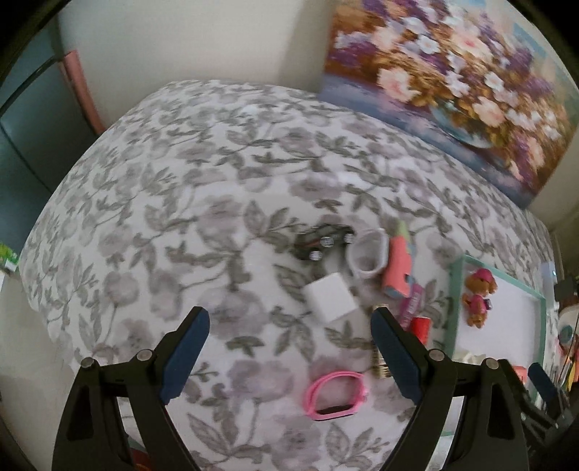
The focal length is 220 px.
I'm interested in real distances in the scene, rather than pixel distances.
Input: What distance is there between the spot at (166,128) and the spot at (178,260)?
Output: 31.1 centimetres
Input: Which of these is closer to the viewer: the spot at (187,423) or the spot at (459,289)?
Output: the spot at (187,423)
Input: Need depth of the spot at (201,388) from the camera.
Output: 18.3 centimetres
